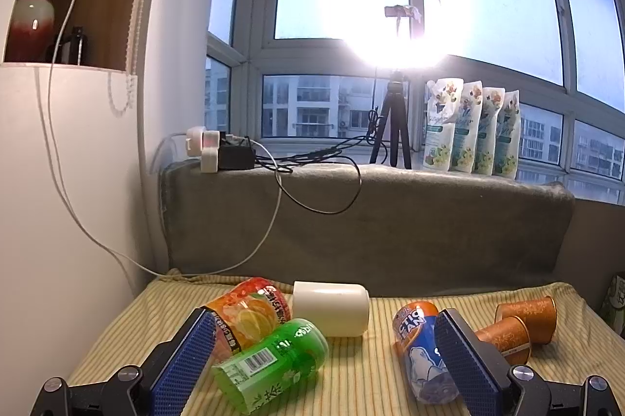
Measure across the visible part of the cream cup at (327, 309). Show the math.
Physical size ~ 9.7 cm
Opposite edges: (290, 308), (369, 312)
Apparent size = sqrt((369 - 290)**2 + (312 - 308)**2) = 79 px
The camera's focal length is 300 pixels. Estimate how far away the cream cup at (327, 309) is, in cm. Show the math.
Depth = focal length * physical size / apparent size = 300 * 9.7 / 79 = 36.8 cm
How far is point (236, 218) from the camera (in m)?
0.502
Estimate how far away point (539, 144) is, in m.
1.188
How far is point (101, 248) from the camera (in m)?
0.387
